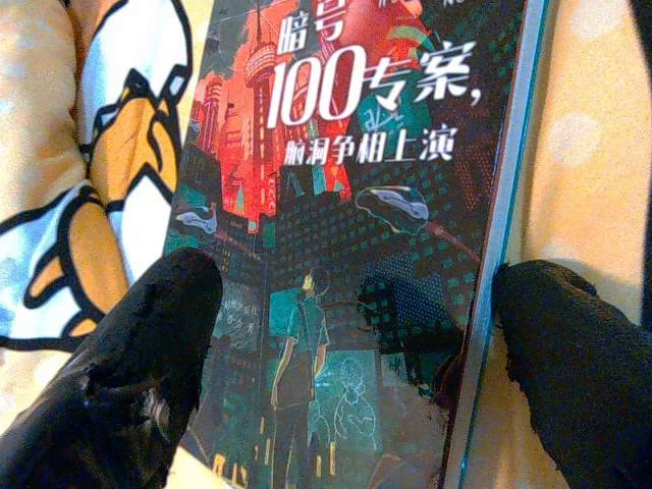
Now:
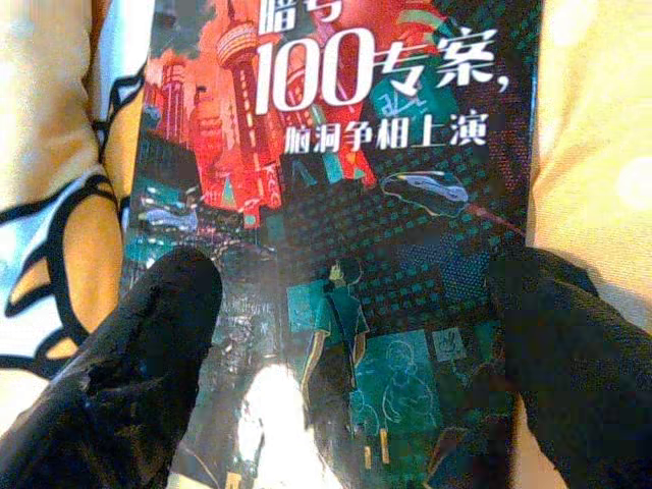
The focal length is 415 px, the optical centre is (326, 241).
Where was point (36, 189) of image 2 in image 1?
[33, 200]
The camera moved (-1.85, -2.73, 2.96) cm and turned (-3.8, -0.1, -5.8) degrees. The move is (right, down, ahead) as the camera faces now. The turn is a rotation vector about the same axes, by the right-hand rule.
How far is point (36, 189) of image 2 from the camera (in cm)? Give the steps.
In image 1: (33, 200)
Lens distortion: small
Corrected for the turn = (33, 200) rotated by (3.8, 0.1, 5.8) degrees = (38, 142)
Parallax in y = 142 - 189 = -47 px
Pixels from centre = 142 - 241 = -99 px
Depth = (focal length * move down - pixels from centre * move ahead) / parallax = (415 * (-2.73) - (-99) * 2.96) / (-47) = (-1132.95 - (-293.04)) / (-47) = -839.91 / (-47) = 17.9 cm
